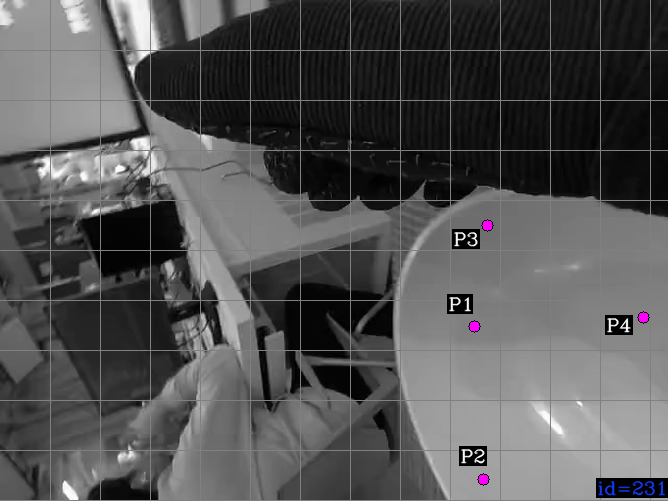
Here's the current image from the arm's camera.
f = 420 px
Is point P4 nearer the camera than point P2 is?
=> Yes.
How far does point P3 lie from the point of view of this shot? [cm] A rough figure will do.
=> 15
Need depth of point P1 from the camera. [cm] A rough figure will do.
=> 18
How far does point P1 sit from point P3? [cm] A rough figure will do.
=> 5
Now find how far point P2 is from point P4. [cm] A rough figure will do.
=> 9
